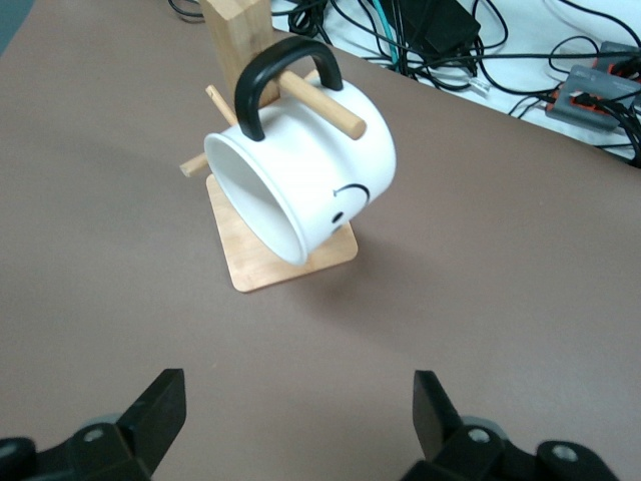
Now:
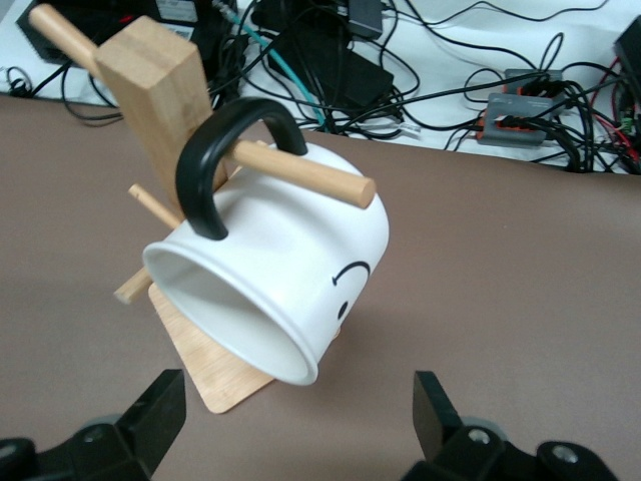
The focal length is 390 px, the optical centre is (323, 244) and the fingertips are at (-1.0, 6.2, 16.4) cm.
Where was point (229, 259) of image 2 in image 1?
[262, 157]
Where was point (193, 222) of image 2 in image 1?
[241, 125]
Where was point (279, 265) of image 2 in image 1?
[296, 170]
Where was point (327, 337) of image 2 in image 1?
[319, 233]
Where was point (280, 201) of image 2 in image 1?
[309, 123]
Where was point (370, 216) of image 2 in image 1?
[377, 152]
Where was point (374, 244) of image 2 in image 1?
[376, 175]
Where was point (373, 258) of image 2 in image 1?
[374, 186]
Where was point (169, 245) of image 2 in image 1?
[223, 137]
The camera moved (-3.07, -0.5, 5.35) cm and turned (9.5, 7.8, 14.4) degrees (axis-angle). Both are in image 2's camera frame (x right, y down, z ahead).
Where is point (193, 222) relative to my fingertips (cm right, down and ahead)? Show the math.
Same point in image 1: (241, 125)
Lens distortion: small
With the camera's turn undone = (241, 125) rotated by (-9.5, -7.8, -14.4) degrees = (168, 220)
Shift in x = 168 - 193 = -25 px
Pixels from centre = 168 - 323 = -155 px
Depth = (focal length × move right - pixels from centre × move ahead) / shift = (390 × (-3.07) - (-155) × 5.35) / (-25) = (-1197.3 - (-829.25)) / (-25) = -368.05 / (-25) = 14.7 cm
Right of the camera = (x - centre x) × depth / focal length = (193 - 323) × 14.7 / 390 = -4.9 cm
Down from the camera = (y - centre y) × depth / focal length = (222 - 244) × 14.7 / 390 = -0.8 cm
From the fingertips = (right, down, depth) - fingertips = (-4.9, -0.8, 14.7) - (-1.0, 6.2, 16.4) = (-3.9, -7.0, -1.7) cm
Between the fingers? no
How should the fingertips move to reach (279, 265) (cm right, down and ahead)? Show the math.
Same point in image 1: (296, 170)
Lens distortion: small
With the camera's turn undone = (296, 170) rotated by (-9.5, -7.8, -14.4) degrees = (233, 250)
Shift in x = 233 - 279 = -46 px
Pixels from centre = 233 - 323 = -90 px
Depth = (focal length × move right - pixels from centre × move ahead) / shift = (390 × (-3.07) - (-90) × 5.35) / (-46) = (-1197.3 - (-481.5)) / (-46) = -715.8 / (-46) = 15.6 cm
Right of the camera = (x - centre x) × depth / focal length = (279 - 323) × 15.6 / 390 = -1.8 cm
Down from the camera = (y - centre y) × depth / focal length = (265 - 244) × 15.6 / 390 = 0.8 cm
From the fingertips = (right, down, depth) - fingertips = (-1.8, 0.8, 15.6) - (-1.0, 6.2, 16.4) = (-0.8, -5.4, -0.8) cm
Between the fingers? no
